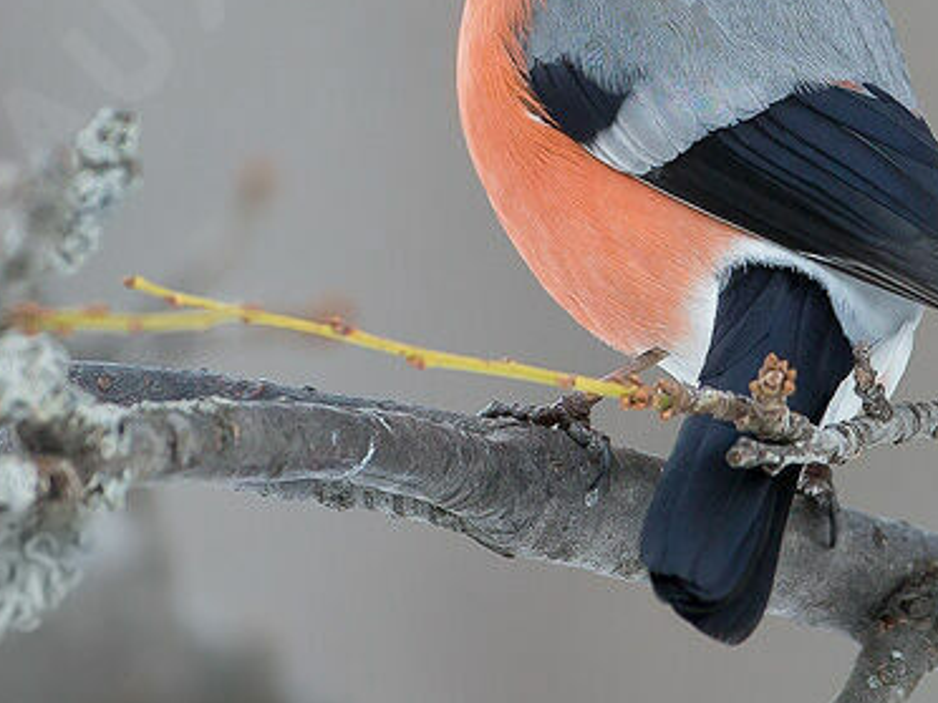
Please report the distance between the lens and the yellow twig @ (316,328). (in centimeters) Roughly 50.2 cm.
